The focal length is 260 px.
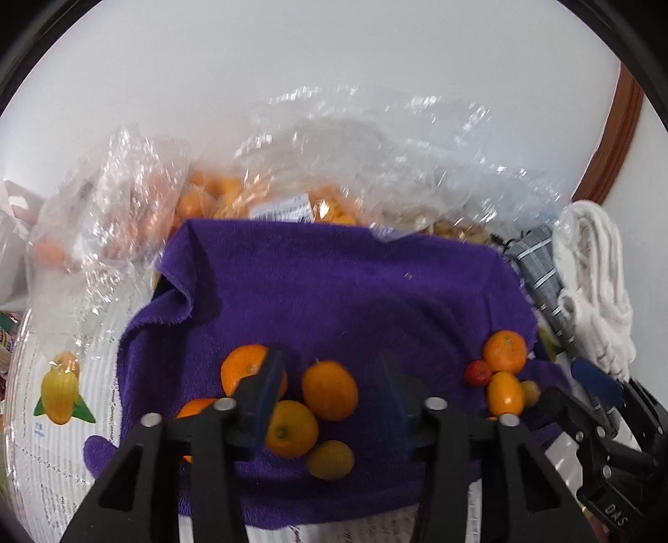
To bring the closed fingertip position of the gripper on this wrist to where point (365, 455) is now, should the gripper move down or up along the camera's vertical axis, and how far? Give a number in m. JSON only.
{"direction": "down", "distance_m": 0.069}

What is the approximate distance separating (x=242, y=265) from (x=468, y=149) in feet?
0.86

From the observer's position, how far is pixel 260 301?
19.2 centimetres

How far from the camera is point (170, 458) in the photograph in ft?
0.18

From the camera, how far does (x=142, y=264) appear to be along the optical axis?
163mm

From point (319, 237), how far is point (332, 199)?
0.154 feet

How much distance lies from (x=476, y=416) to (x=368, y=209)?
20.3cm

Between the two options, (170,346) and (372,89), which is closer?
(170,346)

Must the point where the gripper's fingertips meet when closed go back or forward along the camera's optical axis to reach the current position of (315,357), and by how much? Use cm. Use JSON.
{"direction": "forward", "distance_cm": 4.2}

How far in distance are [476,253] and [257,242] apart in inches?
8.59

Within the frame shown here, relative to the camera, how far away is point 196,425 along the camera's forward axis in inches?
2.45

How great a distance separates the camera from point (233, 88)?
19.7 centimetres

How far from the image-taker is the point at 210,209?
209 millimetres

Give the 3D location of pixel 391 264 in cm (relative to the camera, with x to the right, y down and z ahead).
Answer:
(5.8, -2.4, 23.4)

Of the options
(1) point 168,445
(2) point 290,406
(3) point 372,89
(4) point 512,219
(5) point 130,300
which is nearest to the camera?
(1) point 168,445

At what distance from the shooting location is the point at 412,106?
0.646 ft

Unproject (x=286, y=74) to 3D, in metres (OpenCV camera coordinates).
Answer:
(-0.046, -0.227, 0.196)

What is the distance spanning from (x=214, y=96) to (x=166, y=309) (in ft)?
0.76

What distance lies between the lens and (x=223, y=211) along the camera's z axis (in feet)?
0.66

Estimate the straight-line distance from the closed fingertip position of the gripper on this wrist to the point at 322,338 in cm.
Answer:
5.2

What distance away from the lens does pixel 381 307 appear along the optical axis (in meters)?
0.21

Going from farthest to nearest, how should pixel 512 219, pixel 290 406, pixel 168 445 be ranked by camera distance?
pixel 512 219
pixel 290 406
pixel 168 445

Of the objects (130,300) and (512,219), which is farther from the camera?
(512,219)

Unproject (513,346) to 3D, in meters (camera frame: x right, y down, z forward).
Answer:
(0.151, 0.047, 0.168)

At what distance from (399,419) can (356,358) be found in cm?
10.3

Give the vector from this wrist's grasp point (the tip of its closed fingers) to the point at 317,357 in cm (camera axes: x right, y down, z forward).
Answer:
(-0.9, 1.2, 4.2)

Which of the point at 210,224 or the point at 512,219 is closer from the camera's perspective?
the point at 210,224
